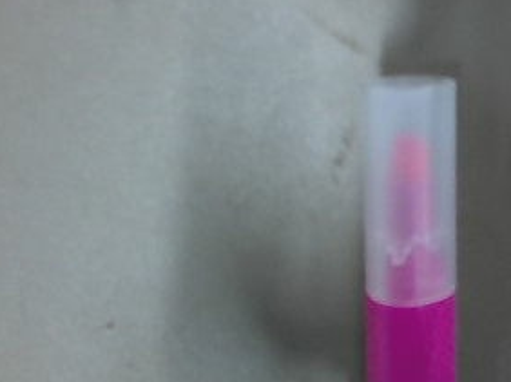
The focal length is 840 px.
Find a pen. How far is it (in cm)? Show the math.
Location: (408, 205)
Endpoints: (366, 331), (455, 331)
Size in the image = 455 - 366 = 89 px
Actual size ~ 1.5 cm
Depth = focal length * actual size / size in the image = 840 * 1.5 / 89 = 14.2 cm
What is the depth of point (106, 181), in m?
0.163
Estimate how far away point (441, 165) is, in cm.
14.0
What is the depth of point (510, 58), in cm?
15.5
